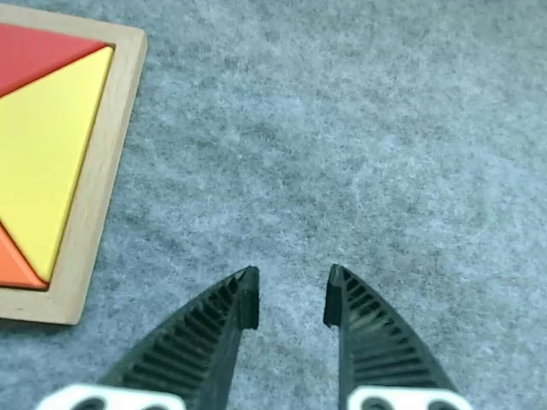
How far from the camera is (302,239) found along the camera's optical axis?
0.521ft

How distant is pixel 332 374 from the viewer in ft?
0.475

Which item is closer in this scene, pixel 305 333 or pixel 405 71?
pixel 305 333

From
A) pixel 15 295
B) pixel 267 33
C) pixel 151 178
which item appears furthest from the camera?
pixel 267 33

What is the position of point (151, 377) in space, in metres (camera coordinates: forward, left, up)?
(0.080, 0.027, -0.036)

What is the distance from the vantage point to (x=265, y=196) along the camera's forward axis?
0.529 feet

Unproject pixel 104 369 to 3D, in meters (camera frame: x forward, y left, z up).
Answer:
(0.133, 0.062, -0.056)

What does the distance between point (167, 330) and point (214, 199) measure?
7.4cm

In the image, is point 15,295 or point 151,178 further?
point 151,178

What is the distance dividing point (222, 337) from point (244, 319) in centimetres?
1.9

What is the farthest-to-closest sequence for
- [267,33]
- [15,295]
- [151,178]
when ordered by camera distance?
1. [267,33]
2. [151,178]
3. [15,295]

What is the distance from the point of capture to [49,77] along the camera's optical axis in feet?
0.495

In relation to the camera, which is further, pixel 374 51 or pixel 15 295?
pixel 374 51

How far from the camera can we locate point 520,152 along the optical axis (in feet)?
0.622

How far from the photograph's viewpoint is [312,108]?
0.178 metres

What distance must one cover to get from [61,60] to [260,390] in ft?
0.488

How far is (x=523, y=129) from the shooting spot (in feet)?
0.637

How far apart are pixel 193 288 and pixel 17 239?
62 mm

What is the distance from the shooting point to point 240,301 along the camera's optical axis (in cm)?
10.7

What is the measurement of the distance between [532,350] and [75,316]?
0.178 metres

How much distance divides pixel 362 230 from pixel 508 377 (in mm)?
82

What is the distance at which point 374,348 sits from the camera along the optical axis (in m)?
0.087

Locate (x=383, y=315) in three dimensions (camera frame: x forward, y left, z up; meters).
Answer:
(0.098, -0.025, -0.028)
